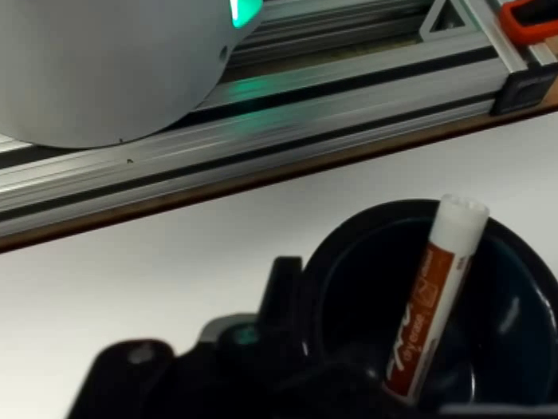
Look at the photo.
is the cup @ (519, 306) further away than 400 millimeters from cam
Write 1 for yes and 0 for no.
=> 0
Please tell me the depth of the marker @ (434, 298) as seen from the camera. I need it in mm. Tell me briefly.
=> Maybe 215 millimeters.
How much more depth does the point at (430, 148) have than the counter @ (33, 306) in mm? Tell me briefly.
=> 51 millimeters, approximately.
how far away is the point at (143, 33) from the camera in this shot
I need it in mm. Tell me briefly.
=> Around 261 millimeters.
